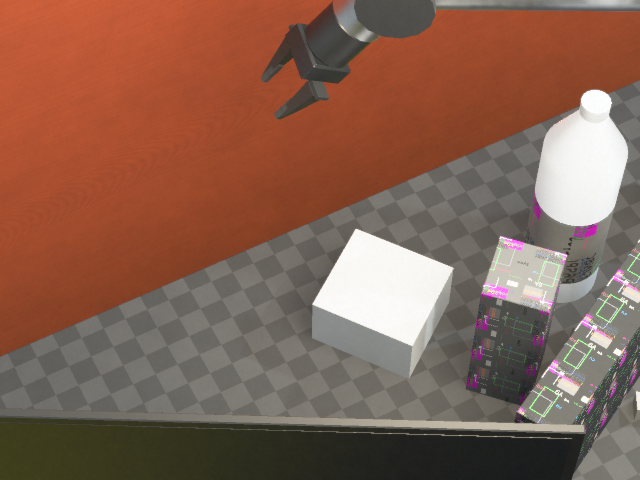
Q: Going by depth from the camera, is the spot at pixel (339,200) the nearer one relative to the box at pixel (381,303)? (yes/no)
A: No.
Q: quick q: the bottle at pixel (578,191) farther from cam than the spot at pixel (58,163)? (yes/no)
A: No.
Q: camera to the spot at pixel (411,411) distance pls
A: Around 1.83 m.
Q: What is the depth value of the spot at pixel (122,295)?
A: Around 2.46 m.
